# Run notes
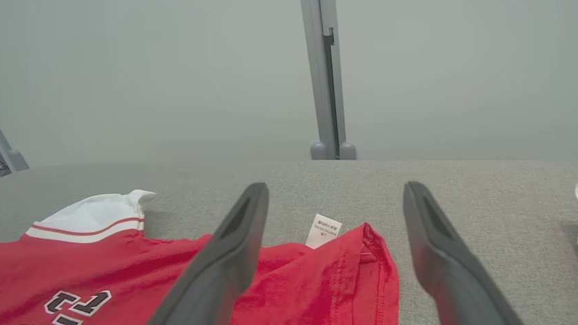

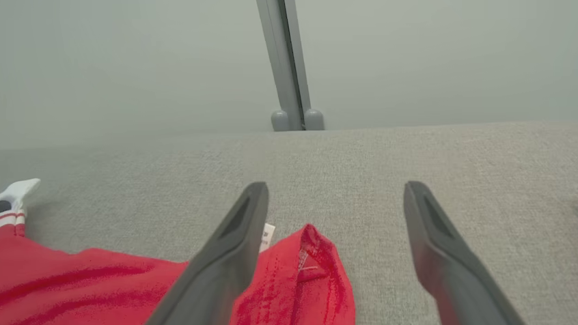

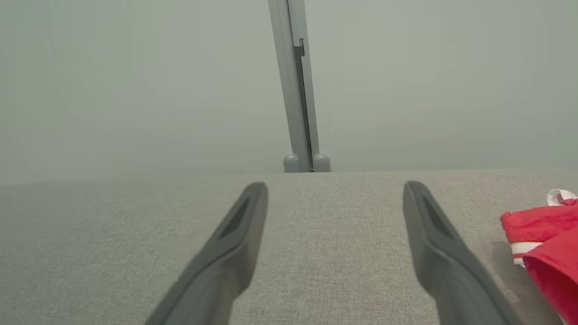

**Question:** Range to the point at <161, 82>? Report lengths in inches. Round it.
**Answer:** From the lens, the point at <161, 82> is about 32 in away.

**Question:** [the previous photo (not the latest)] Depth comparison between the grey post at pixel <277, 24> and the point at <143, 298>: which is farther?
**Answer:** Measured from the camera, the farther of the grey post at pixel <277, 24> and the point at <143, 298> is the grey post at pixel <277, 24>.

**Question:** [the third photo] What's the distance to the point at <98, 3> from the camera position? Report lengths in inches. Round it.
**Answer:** Along the camera's viewing axis, the point at <98, 3> is 29 in out.

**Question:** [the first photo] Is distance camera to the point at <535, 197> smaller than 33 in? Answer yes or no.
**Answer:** yes

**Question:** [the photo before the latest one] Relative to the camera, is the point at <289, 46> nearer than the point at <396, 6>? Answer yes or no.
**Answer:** no

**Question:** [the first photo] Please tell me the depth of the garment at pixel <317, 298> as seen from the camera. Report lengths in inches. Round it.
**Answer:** The camera is separated from the garment at pixel <317, 298> by 10 in.

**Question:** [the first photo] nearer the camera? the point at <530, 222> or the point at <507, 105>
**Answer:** Between the point at <530, 222> and the point at <507, 105>, the one closer to the camera is the point at <530, 222>.

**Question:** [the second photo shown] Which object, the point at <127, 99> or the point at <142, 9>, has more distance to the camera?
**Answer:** Out of the point at <127, 99> and the point at <142, 9>, the one further from the camera is the point at <127, 99>.

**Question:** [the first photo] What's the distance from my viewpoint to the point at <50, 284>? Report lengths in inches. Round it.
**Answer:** The scene depth at the point at <50, 284> is 12 in.

